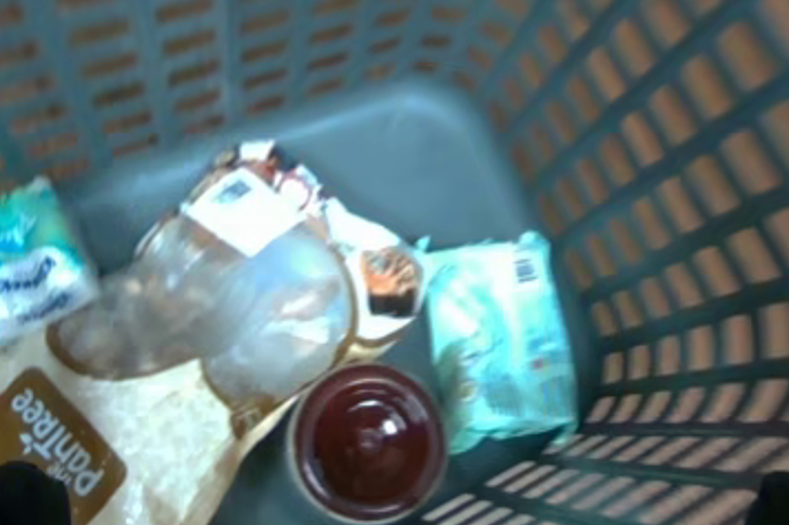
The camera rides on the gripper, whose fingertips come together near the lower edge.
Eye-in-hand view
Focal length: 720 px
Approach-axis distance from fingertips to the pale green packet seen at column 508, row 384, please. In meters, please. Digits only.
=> 0.231
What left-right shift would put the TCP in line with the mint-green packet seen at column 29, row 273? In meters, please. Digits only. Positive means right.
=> -0.164
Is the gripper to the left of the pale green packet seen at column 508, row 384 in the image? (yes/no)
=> Yes.
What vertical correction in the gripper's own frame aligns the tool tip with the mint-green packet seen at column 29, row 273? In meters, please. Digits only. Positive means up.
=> -0.078
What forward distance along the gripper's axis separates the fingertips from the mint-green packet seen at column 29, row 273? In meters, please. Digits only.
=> 0.210
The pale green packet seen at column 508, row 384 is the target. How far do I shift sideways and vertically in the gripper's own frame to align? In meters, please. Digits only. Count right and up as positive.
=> [0.057, -0.153]
